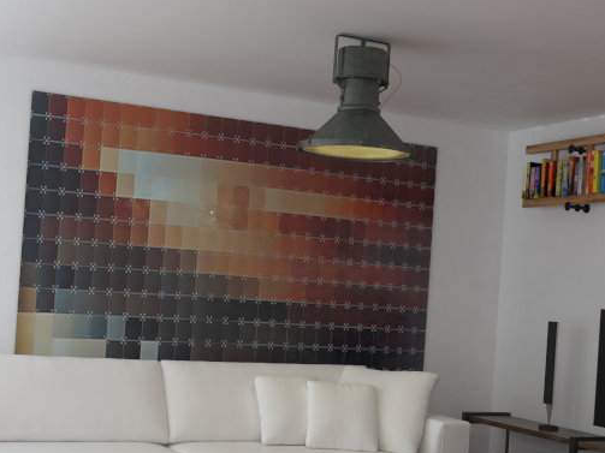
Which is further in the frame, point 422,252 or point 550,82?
point 422,252

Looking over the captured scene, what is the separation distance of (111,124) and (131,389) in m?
1.71

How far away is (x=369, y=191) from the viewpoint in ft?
23.6

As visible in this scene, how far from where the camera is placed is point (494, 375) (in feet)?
24.9

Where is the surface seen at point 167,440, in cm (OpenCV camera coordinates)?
(-72, 114, 563)

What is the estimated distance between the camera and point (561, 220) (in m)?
7.08

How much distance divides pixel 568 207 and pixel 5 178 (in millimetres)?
3453

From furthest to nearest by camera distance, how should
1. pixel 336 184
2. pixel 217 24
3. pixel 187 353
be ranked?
1. pixel 336 184
2. pixel 187 353
3. pixel 217 24

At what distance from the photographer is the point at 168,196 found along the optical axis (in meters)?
6.59

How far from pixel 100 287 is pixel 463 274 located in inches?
102

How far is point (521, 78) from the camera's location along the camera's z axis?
5898 mm

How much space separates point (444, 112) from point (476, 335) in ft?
5.33

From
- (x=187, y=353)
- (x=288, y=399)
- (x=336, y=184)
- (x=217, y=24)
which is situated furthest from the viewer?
(x=336, y=184)

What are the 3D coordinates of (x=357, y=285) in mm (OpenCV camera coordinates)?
(372, 396, 7135)

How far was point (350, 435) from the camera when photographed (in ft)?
18.7

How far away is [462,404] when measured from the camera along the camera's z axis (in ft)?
24.5

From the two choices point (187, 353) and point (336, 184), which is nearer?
point (187, 353)

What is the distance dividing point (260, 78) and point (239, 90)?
1.48ft

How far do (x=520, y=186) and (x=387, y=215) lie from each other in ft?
3.33

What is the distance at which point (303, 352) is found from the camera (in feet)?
22.8

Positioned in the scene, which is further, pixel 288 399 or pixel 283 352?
pixel 283 352

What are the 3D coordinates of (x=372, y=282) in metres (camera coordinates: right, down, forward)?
(0.47, 0.38, 7.18)

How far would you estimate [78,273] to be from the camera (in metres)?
6.35
